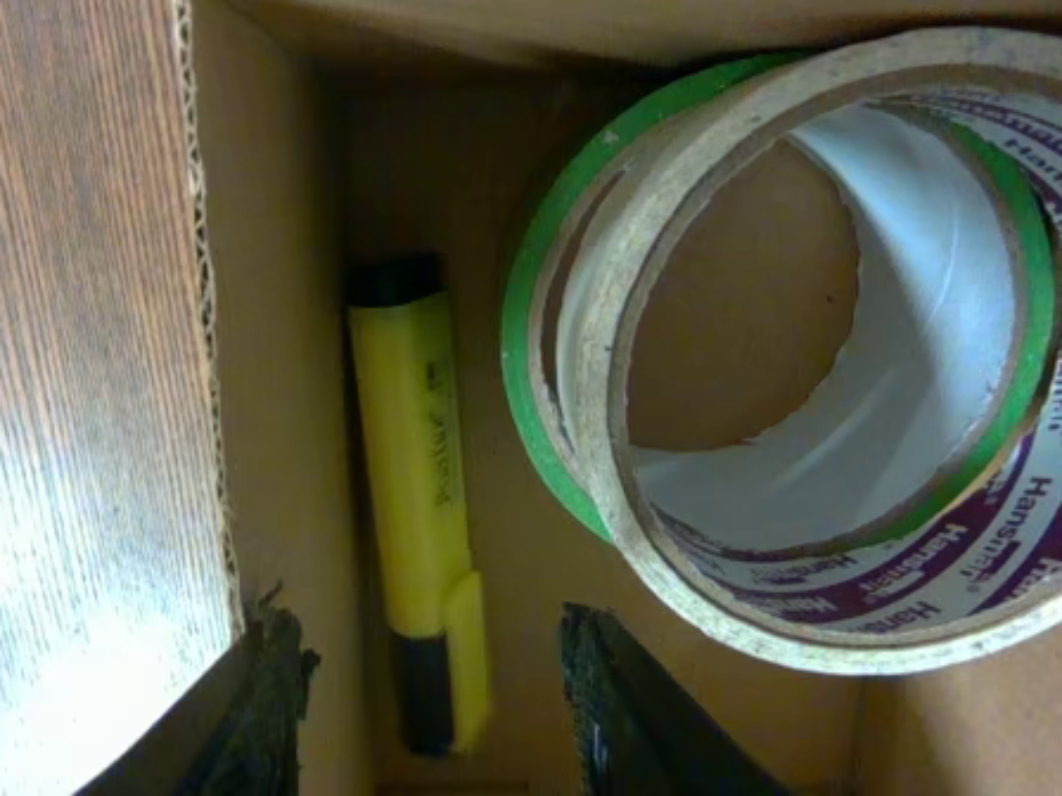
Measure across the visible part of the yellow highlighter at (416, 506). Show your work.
True size ≈ 2.1 cm
Edge pixels: (373, 511), (465, 501)
Size in the image = √((465 - 373)² + (511 - 501)²) = 93 px
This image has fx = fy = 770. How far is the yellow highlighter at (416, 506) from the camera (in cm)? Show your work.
Depth = focal length · true size / size in the image = 770 · 2.1 / 93 = 17.4 cm
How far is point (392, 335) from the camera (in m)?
0.165
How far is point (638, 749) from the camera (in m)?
0.066
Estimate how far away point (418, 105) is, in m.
0.166
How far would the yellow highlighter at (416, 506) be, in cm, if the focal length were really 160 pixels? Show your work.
Depth = focal length · true size / size in the image = 160 · 2.1 / 93 = 3.6 cm
